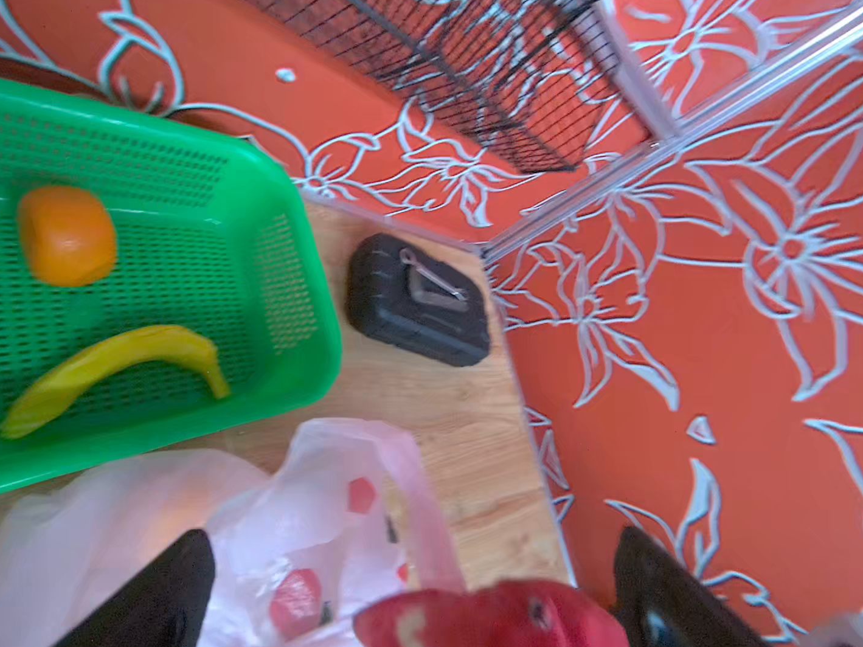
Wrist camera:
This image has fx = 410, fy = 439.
Input: Judging by the image, how wide do you think the black case at 423,328 is?
Output: approximately 13.8cm
Input: Which has the lower depth value, the black case at 423,328 or the green basket?
Output: the green basket
Input: Camera-to-banana range?
Output: approximately 36.1cm
Input: What's the camera depth reading for the orange?
Output: approximately 31.1cm
